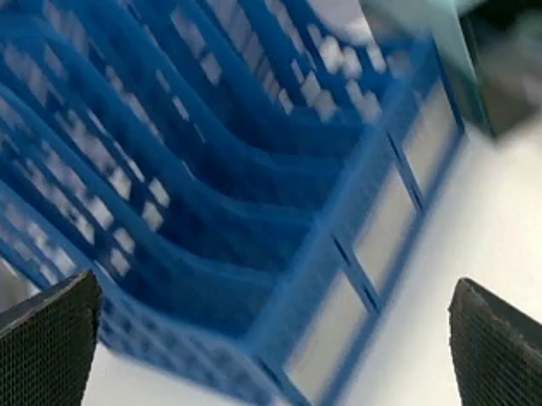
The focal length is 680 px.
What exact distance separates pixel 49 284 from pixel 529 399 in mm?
511

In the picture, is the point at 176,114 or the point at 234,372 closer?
the point at 234,372

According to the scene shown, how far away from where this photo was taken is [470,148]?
0.627 m

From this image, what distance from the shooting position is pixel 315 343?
47.7cm

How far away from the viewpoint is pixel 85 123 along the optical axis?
23.43 inches

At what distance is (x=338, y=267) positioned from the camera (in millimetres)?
486

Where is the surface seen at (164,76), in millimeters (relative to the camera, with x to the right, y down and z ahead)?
(-98, -116, 625)

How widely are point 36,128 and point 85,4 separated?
0.124 meters

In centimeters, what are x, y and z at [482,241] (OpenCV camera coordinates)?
(17.6, 3.2, 55.2)

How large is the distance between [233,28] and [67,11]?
0.494 ft

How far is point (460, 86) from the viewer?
1.960ft

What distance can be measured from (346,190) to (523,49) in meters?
0.197

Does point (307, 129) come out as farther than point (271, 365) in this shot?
Yes

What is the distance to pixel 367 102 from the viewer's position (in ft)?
2.089

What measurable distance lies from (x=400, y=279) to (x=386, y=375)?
0.288 ft

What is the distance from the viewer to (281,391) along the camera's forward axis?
1.501 feet

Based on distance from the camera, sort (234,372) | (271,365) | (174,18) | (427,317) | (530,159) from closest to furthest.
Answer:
1. (271,365)
2. (234,372)
3. (427,317)
4. (530,159)
5. (174,18)

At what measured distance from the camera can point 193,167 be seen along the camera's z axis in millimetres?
680

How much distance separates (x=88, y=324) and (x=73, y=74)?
468 mm

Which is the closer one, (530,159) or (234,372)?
(234,372)

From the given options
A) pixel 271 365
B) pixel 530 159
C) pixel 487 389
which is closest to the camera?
pixel 487 389

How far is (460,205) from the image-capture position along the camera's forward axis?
587 mm

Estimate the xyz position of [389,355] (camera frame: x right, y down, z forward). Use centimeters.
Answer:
(9.3, 11.8, 52.0)
